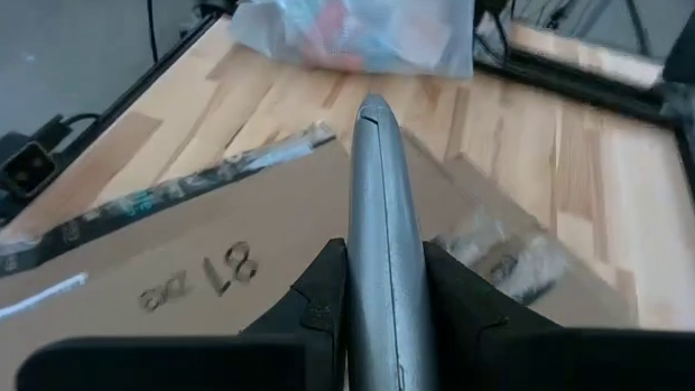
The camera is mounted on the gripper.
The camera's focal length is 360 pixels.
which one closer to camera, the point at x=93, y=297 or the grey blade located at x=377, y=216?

The grey blade located at x=377, y=216, it seems.

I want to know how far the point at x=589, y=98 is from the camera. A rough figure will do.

Maybe 22 inches.

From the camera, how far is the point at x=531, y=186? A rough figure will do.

Roughly 18 inches from the viewpoint.

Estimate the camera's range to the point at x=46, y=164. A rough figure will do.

Approximately 14 inches.

